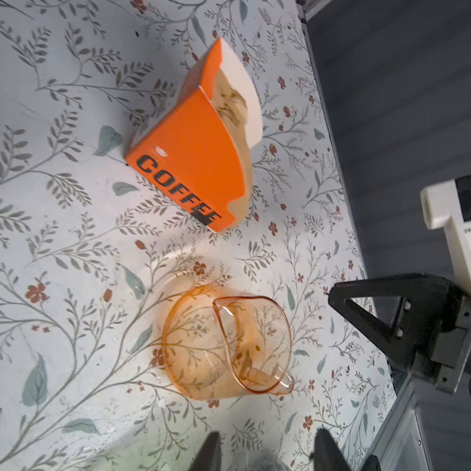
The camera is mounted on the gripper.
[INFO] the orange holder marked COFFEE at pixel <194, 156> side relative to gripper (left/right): Left
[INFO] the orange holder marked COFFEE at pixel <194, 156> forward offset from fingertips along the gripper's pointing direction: 19.8cm
